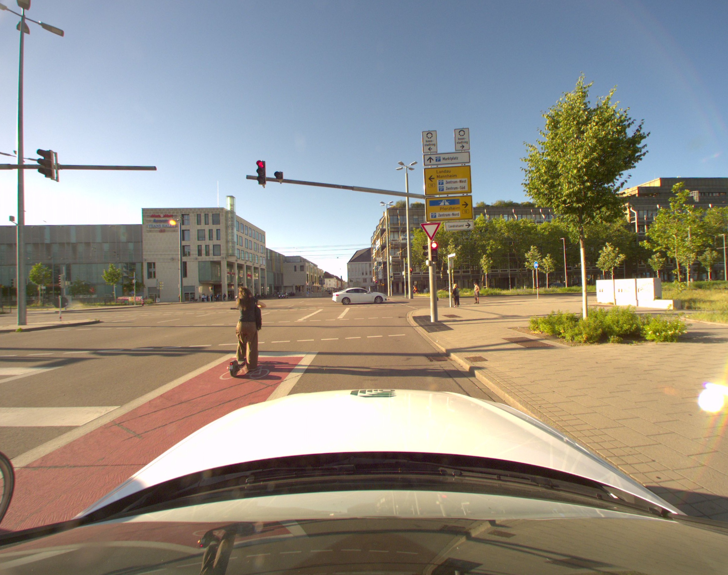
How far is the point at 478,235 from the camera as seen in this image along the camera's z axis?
60.4 metres

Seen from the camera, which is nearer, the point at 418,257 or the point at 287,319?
the point at 287,319

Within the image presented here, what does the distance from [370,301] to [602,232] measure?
62.8 metres

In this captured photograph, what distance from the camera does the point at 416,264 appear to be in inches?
2657

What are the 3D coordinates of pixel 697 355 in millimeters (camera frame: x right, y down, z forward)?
(5659, 1183, 4697)

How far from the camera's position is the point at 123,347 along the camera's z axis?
7.27m

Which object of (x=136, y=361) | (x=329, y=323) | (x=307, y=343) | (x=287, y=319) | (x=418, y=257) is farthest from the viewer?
(x=418, y=257)

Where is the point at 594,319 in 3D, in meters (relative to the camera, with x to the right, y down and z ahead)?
(5.38, 0.79, 6.50)

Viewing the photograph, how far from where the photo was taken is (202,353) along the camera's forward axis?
6422 millimetres

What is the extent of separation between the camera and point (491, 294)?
29999 mm

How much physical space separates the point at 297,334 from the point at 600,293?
17747mm

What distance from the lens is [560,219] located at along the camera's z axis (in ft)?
24.6

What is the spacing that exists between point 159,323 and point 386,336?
11.3 meters

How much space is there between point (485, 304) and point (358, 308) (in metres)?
8.90

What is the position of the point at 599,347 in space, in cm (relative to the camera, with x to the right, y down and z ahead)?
(473, 125, 559)

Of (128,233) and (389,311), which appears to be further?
(128,233)

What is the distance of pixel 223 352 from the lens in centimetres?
654

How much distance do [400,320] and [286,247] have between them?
2527 centimetres

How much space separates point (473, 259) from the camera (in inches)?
2288

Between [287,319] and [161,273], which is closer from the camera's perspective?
[287,319]

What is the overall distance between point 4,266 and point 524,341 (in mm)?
96562

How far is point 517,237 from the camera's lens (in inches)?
2346

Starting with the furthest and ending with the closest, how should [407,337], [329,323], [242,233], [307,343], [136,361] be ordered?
[242,233] → [329,323] → [407,337] → [307,343] → [136,361]
